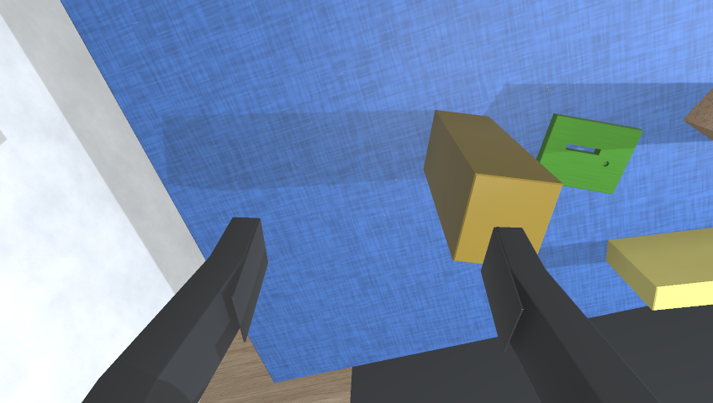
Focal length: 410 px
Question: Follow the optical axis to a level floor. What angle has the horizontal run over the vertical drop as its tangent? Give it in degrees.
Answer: 25

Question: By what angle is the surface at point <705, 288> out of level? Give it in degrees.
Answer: 0

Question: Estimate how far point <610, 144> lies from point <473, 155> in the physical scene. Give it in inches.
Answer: 7.5

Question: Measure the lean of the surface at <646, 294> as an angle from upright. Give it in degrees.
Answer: 0

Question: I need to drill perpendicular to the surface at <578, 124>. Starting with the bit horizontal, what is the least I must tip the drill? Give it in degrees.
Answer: 89

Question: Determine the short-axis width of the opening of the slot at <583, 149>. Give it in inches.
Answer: 0.2

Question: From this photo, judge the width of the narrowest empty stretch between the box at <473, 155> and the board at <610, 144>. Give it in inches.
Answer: 2.1

